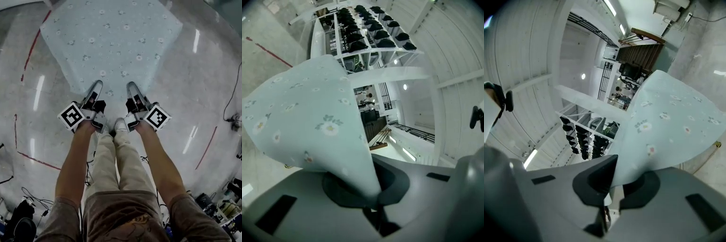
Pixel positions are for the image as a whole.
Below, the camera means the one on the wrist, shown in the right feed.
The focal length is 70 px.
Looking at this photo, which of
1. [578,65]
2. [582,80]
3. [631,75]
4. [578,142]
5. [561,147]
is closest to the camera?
[578,142]

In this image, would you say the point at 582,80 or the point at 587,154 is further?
the point at 582,80

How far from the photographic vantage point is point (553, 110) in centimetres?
239.3

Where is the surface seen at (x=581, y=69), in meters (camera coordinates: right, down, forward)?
(-2.463, -4.903, 6.094)

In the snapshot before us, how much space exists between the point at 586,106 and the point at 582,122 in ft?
1.243

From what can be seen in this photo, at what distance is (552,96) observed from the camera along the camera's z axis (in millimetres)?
1991

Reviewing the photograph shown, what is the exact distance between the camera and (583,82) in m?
7.248

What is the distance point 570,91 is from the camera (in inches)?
67.38

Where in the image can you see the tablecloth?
[672, 118]

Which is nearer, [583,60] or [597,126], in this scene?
[597,126]

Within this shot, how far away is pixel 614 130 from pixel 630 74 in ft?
6.890

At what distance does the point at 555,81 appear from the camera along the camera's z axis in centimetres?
166.5

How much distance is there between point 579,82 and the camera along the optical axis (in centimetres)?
682.5

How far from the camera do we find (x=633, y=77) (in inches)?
84.40

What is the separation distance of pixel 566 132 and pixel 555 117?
1302mm

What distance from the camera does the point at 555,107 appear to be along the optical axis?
7.457 feet

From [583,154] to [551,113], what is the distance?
185.9cm

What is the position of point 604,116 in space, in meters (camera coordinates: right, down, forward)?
(-0.006, -0.099, 1.591)
